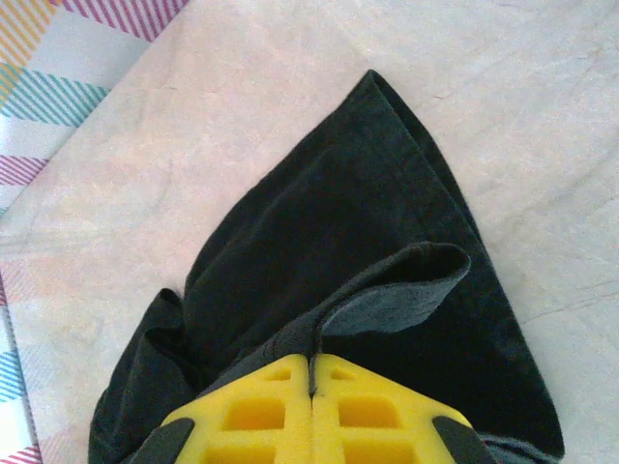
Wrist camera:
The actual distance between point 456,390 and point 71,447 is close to 610 mm.
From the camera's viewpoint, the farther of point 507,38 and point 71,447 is point 71,447.
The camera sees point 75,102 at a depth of 441 mm.
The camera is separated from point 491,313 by 210 mm.
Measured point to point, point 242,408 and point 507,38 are 224 mm apart.
